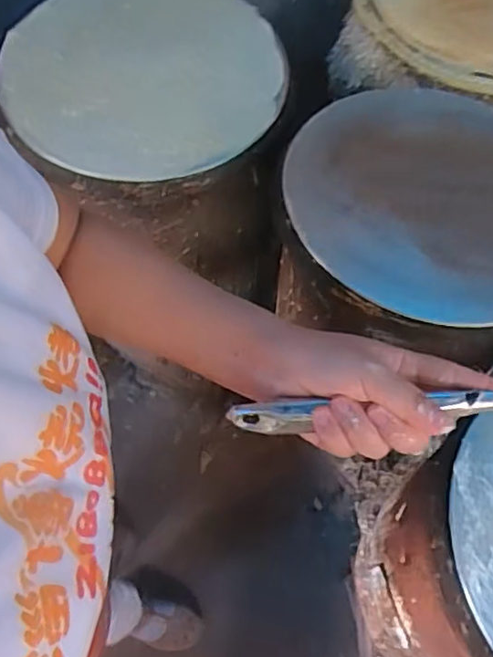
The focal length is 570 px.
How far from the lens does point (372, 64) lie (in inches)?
35.66

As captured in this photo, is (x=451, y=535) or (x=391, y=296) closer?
(x=451, y=535)

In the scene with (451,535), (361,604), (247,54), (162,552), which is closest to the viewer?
(451,535)

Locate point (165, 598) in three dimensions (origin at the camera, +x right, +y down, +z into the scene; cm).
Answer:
(-17.8, 59.8, 127.6)

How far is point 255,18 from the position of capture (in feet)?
2.87

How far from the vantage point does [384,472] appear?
3.296 ft

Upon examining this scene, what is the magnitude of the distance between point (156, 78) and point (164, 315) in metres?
0.54

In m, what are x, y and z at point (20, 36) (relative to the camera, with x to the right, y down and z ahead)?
(-0.323, -0.420, 0.845)

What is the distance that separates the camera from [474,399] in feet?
1.14

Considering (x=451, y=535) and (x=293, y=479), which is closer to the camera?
(x=451, y=535)

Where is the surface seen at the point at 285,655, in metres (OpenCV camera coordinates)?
(0.084, 0.708, 1.230)

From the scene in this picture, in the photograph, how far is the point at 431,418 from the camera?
12.78 inches

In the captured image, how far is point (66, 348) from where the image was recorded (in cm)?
35.4

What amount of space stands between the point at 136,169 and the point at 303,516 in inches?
37.67

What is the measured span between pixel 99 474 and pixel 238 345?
12.1cm

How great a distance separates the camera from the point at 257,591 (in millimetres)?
1309

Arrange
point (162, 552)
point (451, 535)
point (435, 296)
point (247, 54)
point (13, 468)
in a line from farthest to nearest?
point (162, 552) → point (247, 54) → point (435, 296) → point (451, 535) → point (13, 468)

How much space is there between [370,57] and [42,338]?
2.569ft

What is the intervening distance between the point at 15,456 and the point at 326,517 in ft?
3.81

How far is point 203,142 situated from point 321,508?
95.2cm

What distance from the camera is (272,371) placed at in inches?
14.11

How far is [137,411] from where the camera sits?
1509 millimetres

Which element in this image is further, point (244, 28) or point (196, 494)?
point (196, 494)
